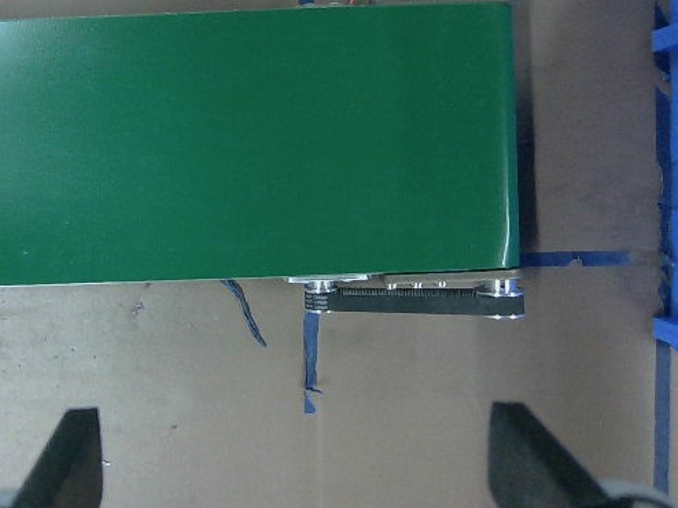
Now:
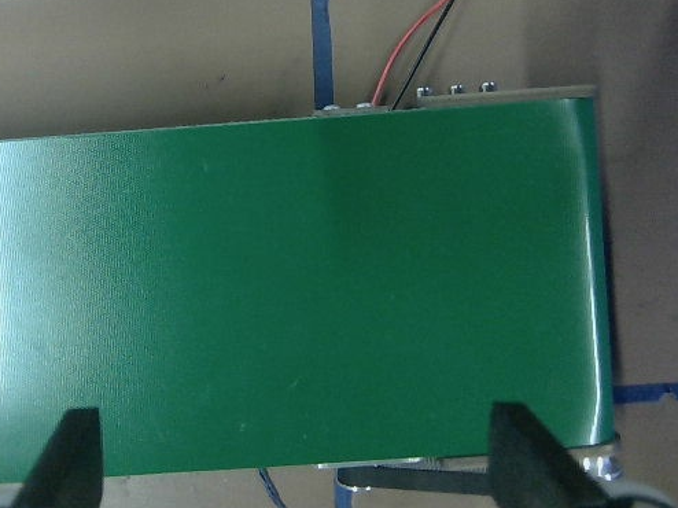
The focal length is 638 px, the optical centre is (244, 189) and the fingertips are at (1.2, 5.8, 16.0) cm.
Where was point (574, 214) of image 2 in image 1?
[494, 92]
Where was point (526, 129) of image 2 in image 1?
[458, 24]
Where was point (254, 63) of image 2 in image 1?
out of view
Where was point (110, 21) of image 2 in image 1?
out of view
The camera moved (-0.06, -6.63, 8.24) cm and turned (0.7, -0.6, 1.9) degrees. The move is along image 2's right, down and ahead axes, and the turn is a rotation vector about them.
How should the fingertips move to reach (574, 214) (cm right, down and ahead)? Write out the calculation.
Match in image 1: (494, 92)
Lens distortion: small
Without the rotation = (494, 92) rotated by (-0.7, 0.6, -1.9) degrees = (498, 91)
Disparity in y = 91 - 214 = -123 px
Pixels from centre = 91 - 189 = -98 px
Depth = (focal length · move down - pixels from centre · move ahead) / disparity = (638 · (-6.63) - (-98) · 8.24) / (-123) = (-4229.94 - (-807.52)) / (-123) = -3422.42 / (-123) = 27.8 cm
Right of the camera = (x - centre x) · depth / focal length = (574 - 244) · 27.8 / 638 = 14.4 cm
Down from the camera = (y - centre y) · depth / focal length = (214 - 189) · 27.8 / 638 = 1.1 cm
Offset = (right, down, depth) - fingertips = (14.4, 1.1, 27.8) - (1.2, 5.8, 16.0) = (13.2, -4.7, 11.8) cm
Between the fingers? no
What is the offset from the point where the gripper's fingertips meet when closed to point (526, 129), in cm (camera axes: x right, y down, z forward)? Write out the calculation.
Match in image 1: (458, 24)
Lens distortion: small
Without the rotation = (458, 24) rotated by (-0.7, 0.6, -1.9) degrees = (459, 25)
Disparity in y = 25 - 129 = -104 px
Pixels from centre = 25 - 189 = -164 px
Depth = (focal length · move down - pixels from centre · move ahead) / disparity = (638 · (-6.63) - (-164) · 8.24) / (-104) = (-4229.94 - (-1351.36)) / (-104) = -2878.58 / (-104) = 27.7 cm
Right of the camera = (x - centre x) · depth / focal length = (526 - 244) · 27.7 / 638 = 12.2 cm
Down from the camera = (y - centre y) · depth / focal length = (129 - 189) · 27.7 / 638 = -2.6 cm
Offset = (right, down, depth) - fingertips = (12.2, -2.6, 27.7) - (1.2, 5.8, 16.0) = (11.0, -8.4, 11.7) cm
Between the fingers? no
